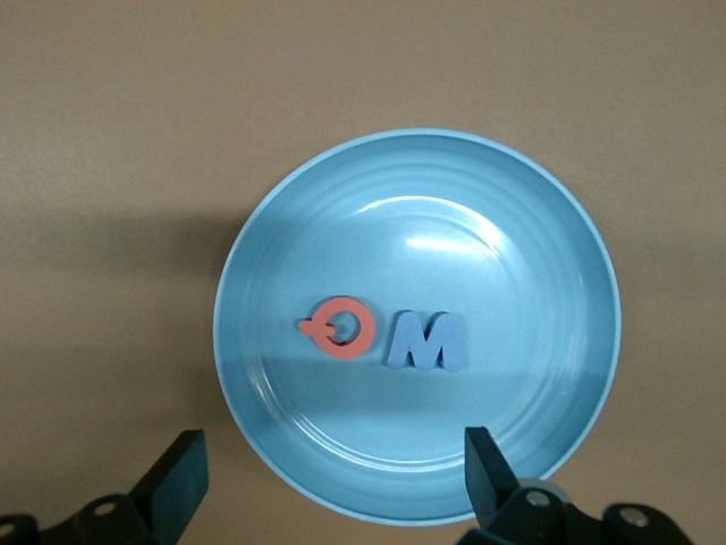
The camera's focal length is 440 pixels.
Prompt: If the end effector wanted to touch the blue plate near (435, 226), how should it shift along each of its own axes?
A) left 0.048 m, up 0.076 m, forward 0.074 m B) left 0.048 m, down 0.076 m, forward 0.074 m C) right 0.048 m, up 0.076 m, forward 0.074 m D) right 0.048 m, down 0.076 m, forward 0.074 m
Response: C

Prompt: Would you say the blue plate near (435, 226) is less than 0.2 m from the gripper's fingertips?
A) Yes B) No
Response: A

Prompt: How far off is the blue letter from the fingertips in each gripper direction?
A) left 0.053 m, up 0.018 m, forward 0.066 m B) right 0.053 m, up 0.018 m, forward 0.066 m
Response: B

